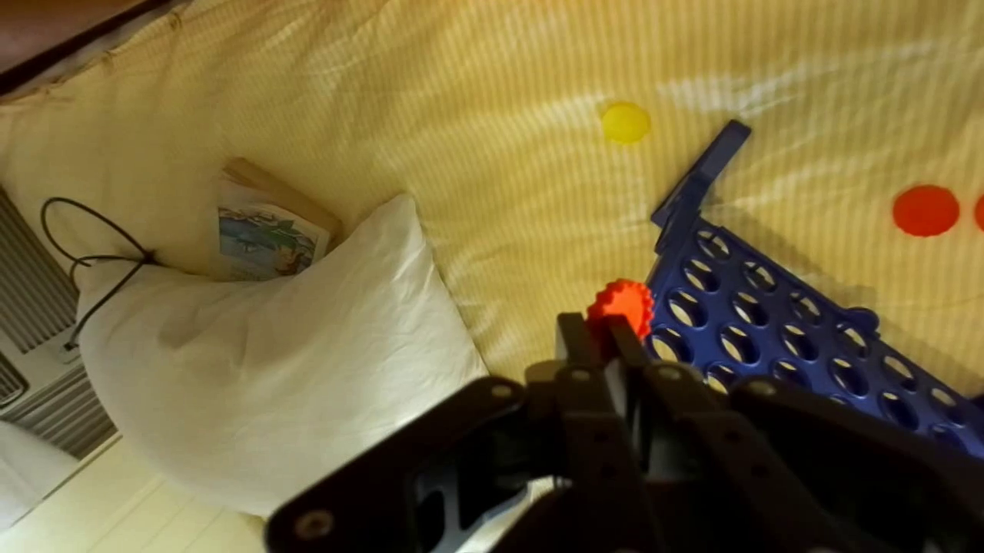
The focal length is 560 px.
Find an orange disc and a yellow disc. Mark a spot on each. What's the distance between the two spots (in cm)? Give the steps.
Orange disc: pixel (927, 206), depth ≈ 33.8 cm
Yellow disc: pixel (626, 117), depth ≈ 38.5 cm
Offset in the image plane ≈ 18.2 cm
Depth offset = 38.5 − 33.8 = 4.7 cm
Straight-line distance = √(offset in the image plane² + depth offset²) = √(18.2² + 4.7²) = 18.8 cm
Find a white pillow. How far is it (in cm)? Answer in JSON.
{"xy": [257, 377], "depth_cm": 49.5}
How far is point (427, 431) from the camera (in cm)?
10.6
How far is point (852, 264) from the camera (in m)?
0.378
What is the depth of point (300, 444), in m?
0.523
